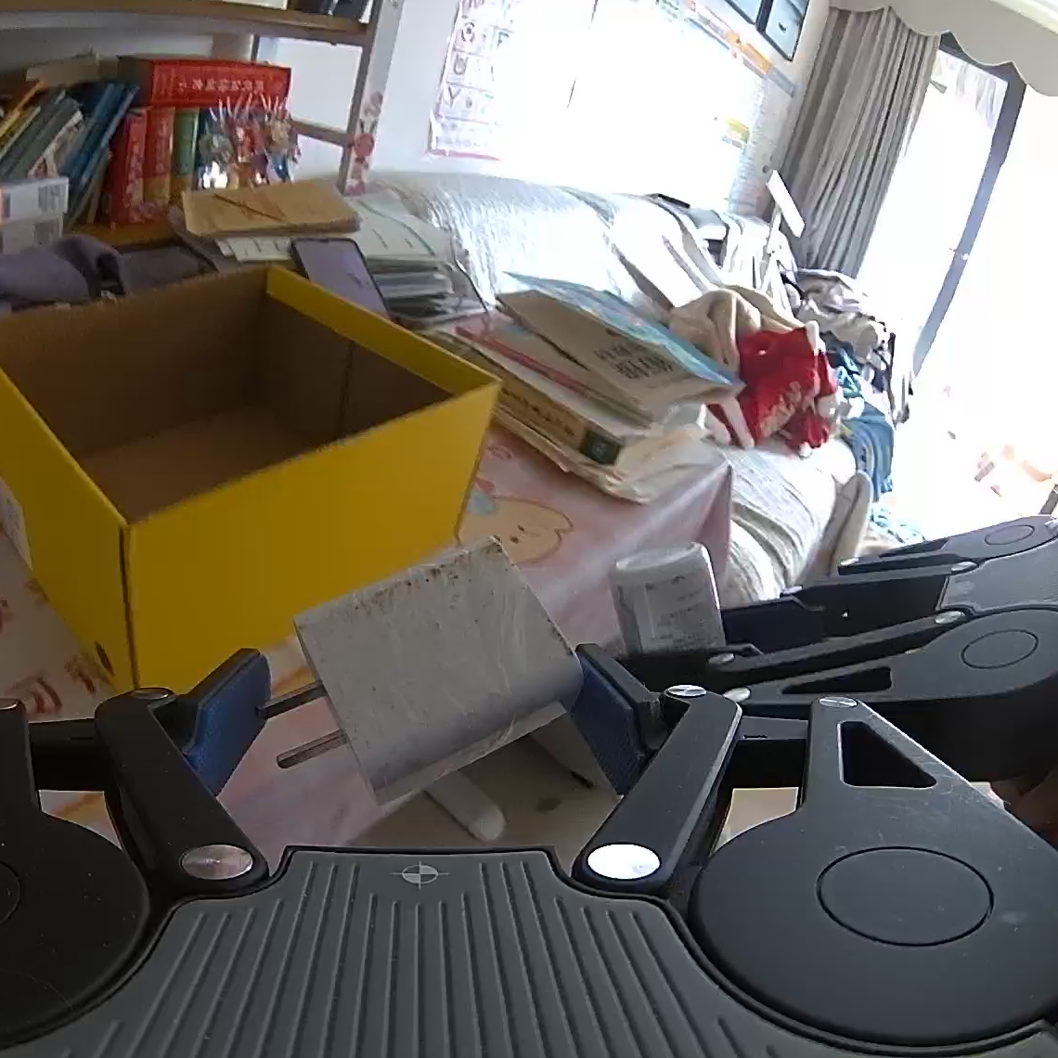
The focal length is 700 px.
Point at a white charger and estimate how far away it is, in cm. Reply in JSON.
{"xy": [434, 669], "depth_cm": 12.9}
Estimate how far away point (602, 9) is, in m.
1.45
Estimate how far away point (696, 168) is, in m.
2.27
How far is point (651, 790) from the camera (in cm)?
7.1
